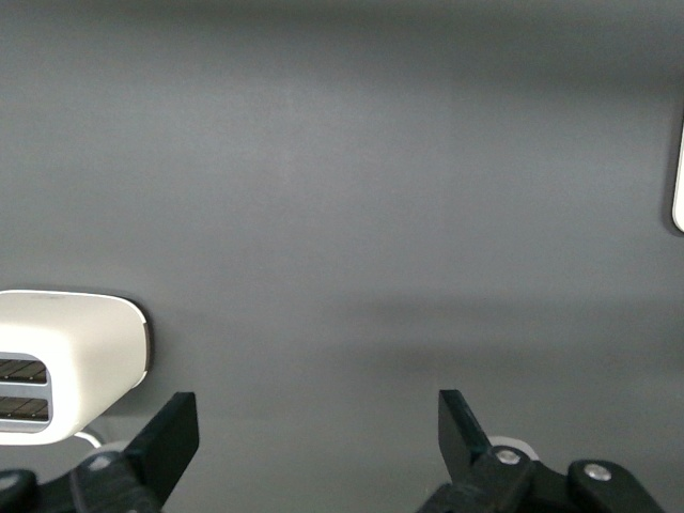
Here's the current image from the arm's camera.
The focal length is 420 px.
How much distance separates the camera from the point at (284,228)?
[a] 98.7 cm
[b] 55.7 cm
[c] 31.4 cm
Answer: b
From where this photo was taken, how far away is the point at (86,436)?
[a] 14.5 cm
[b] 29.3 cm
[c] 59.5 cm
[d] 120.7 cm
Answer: c
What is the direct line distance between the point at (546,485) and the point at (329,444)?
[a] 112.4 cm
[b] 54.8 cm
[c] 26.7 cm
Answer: b
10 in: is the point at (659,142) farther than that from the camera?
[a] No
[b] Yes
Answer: b
